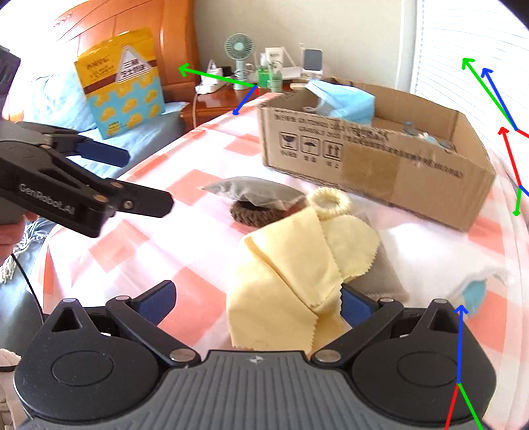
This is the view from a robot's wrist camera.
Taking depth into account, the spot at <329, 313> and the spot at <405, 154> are six inches apart.
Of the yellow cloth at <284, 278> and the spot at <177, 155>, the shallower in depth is the yellow cloth at <284, 278>.
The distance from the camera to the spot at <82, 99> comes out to twenty-six inches.
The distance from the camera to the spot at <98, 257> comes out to eight inches.
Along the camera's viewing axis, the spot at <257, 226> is eight inches out.
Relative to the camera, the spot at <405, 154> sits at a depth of seven inches.
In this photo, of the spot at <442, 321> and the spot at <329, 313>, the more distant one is the spot at <329, 313>.
